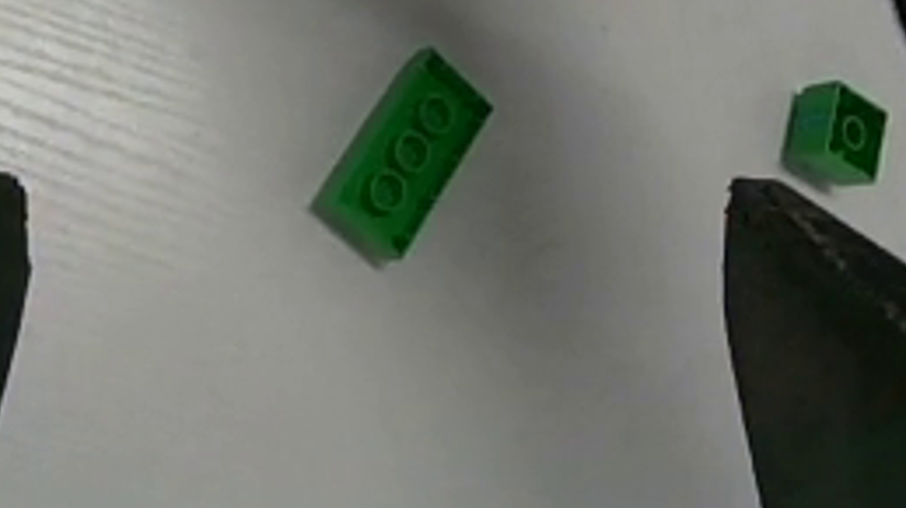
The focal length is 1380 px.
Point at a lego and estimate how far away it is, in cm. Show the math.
Location: (379, 197)
Edge pixels: (347, 244), (462, 77)
Apparent size = sqrt((462 - 347)**2 + (244 - 77)**2) = 203 px
True size ~ 6.9 cm
Depth = focal length * true size / apparent size = 1380 * 6.9 / 203 = 46.9 cm
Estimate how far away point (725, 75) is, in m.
0.542
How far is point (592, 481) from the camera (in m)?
0.474
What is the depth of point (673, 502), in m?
0.492
